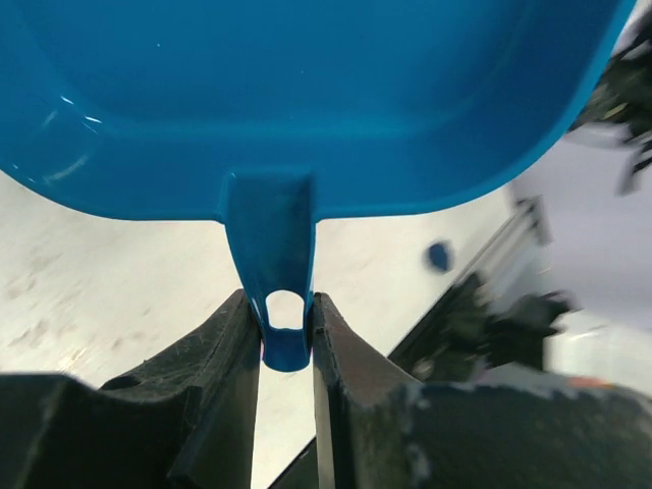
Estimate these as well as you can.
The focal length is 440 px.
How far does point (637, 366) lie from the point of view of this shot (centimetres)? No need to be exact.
45 cm.

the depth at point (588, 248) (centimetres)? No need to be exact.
76 cm.

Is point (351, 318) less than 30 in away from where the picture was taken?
Yep.

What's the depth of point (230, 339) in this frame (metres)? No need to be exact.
0.10 m.

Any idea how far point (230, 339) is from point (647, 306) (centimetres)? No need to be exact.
86 cm.

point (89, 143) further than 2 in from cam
Yep.

